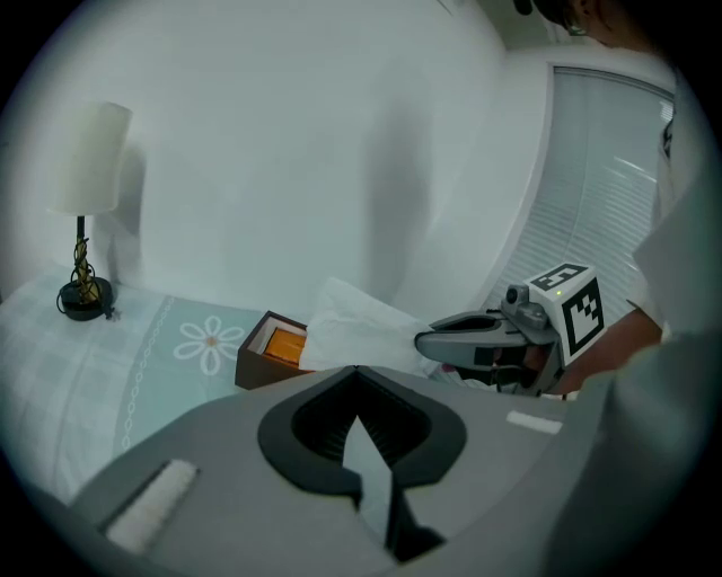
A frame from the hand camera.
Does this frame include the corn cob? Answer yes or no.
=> no
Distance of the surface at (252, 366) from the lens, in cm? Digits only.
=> 21.9
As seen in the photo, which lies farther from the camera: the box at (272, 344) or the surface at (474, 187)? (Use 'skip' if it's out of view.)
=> surface at (474, 187)
